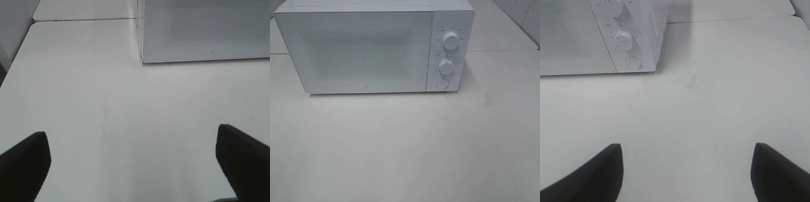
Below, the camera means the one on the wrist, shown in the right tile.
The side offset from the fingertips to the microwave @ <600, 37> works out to 16.8cm to the left.
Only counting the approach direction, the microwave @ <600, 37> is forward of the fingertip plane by 38.6cm.
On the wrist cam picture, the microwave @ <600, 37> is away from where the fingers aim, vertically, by 2.7cm up.
